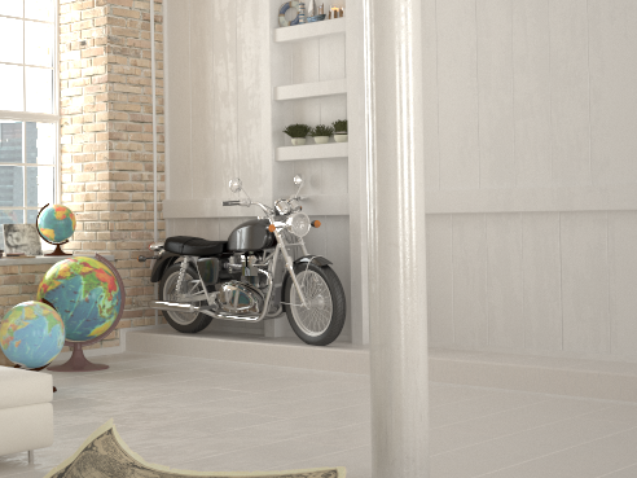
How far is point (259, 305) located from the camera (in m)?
9.09

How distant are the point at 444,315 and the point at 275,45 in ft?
8.50

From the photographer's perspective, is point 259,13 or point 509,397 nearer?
point 509,397

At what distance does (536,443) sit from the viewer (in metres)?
5.92

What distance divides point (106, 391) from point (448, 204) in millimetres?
2790

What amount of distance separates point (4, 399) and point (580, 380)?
12.3 feet

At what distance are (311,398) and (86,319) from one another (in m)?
2.11

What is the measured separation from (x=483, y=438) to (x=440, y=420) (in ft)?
1.81

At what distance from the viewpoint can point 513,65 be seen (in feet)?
26.9

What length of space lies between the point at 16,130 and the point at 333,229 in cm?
295

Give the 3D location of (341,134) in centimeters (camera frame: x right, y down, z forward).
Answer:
(17, -81, 902)

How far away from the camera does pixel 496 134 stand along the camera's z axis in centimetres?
830

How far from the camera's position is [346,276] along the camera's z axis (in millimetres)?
9134

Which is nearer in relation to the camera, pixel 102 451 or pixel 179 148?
pixel 102 451

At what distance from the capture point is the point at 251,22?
9.67 meters

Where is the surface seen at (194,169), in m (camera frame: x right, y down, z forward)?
(-1.09, -0.62, 10.13)

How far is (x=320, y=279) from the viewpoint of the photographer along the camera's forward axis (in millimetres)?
8831

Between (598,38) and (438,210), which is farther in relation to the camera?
(438,210)

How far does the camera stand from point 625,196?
768 cm

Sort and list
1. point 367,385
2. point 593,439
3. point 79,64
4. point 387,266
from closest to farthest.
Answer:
1. point 387,266
2. point 593,439
3. point 367,385
4. point 79,64

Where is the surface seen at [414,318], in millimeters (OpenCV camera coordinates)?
(387, 321, 4829)

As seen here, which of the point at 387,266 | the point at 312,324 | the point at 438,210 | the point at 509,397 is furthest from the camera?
the point at 312,324

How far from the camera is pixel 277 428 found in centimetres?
629
